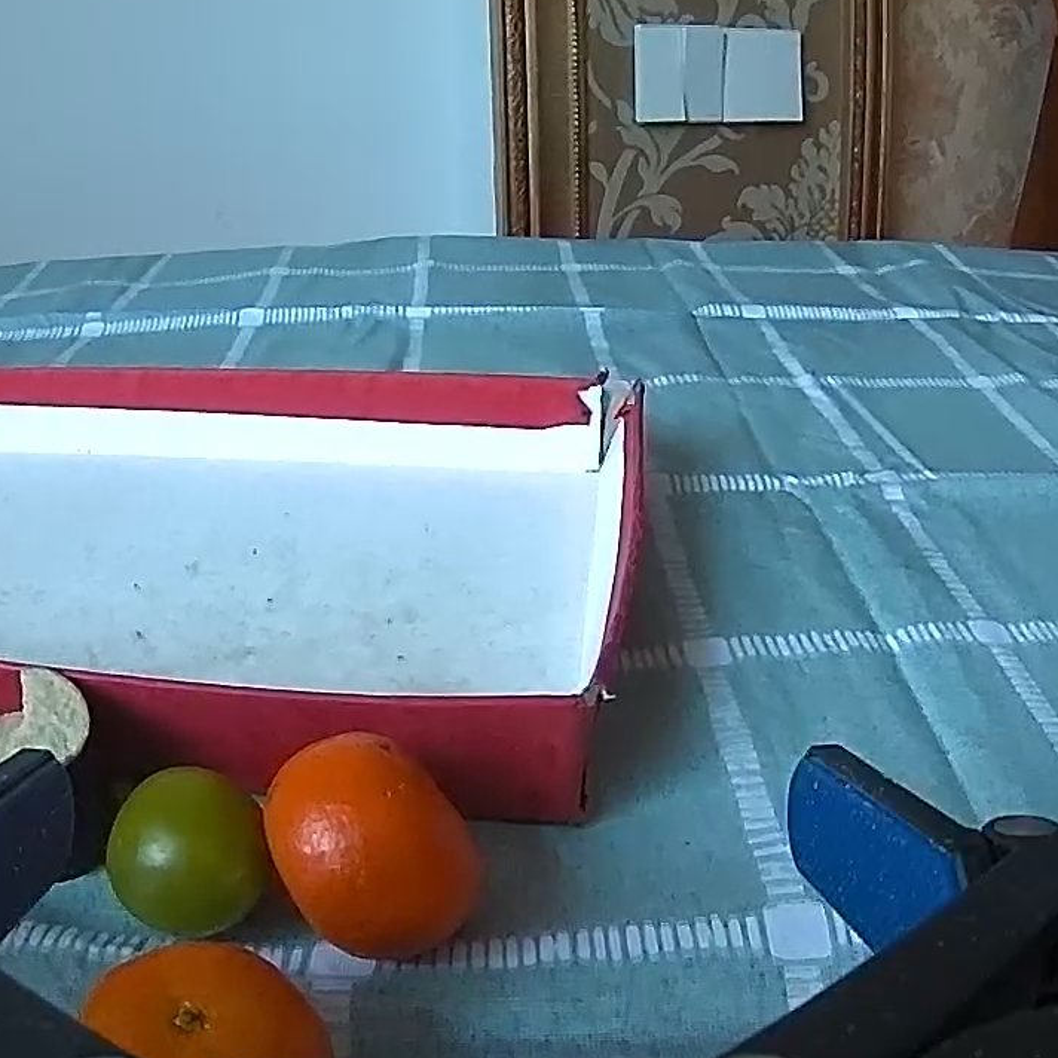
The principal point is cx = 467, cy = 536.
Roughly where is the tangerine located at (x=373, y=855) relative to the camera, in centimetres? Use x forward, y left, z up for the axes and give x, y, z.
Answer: (18.9, 1.1, -6.3)
